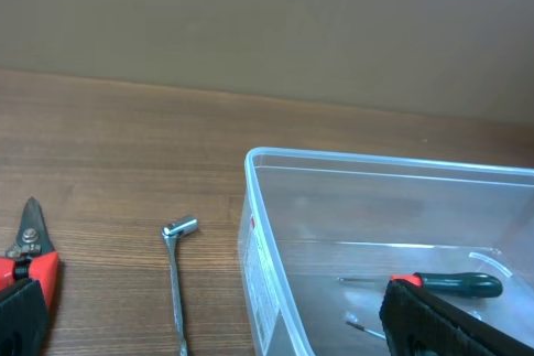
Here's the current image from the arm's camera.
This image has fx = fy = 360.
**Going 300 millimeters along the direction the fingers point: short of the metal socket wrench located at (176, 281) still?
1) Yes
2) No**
2)

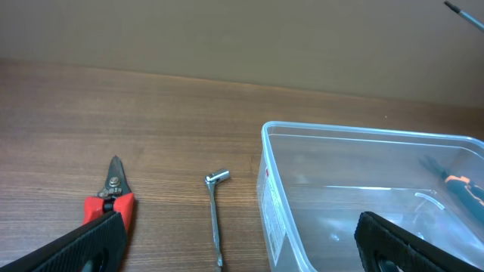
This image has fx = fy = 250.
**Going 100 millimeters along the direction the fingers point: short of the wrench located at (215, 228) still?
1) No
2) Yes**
2)

